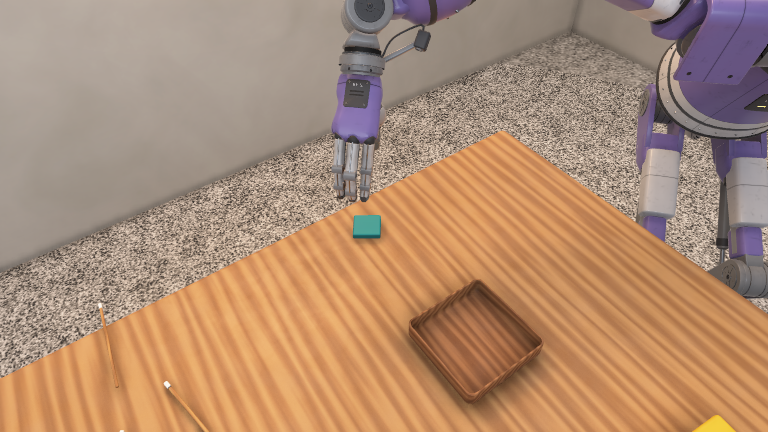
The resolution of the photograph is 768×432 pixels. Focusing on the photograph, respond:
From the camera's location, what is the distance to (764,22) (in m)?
0.744

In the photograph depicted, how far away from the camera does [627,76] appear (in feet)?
8.418

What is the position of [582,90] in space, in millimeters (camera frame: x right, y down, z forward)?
(942, -596, 2487)

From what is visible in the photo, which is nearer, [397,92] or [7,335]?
[7,335]

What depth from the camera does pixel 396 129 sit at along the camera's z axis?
2298 mm

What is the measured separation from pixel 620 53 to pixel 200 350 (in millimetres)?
2653

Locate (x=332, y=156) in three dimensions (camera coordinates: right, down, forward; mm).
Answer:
(-214, -247, 2177)

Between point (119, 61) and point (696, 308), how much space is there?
1631 mm

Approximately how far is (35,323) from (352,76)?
1.485 metres

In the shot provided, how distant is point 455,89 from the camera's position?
2.508 meters

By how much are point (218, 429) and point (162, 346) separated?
0.163 m

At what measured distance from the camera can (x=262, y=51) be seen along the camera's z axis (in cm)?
186.1

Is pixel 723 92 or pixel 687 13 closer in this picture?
pixel 687 13

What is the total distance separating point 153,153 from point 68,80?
371 mm

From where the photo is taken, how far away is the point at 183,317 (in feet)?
2.621

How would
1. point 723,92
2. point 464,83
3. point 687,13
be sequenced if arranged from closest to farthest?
point 687,13
point 723,92
point 464,83

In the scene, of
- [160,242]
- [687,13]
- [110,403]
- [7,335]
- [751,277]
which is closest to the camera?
[110,403]

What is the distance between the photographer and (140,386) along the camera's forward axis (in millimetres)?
723

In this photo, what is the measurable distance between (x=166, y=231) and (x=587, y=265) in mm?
1530

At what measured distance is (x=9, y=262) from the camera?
1776 millimetres

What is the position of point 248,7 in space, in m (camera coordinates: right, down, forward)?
(-0.449, -0.690, 1.735)

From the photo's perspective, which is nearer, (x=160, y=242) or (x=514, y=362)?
(x=514, y=362)

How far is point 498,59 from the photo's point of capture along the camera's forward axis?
8.756 ft
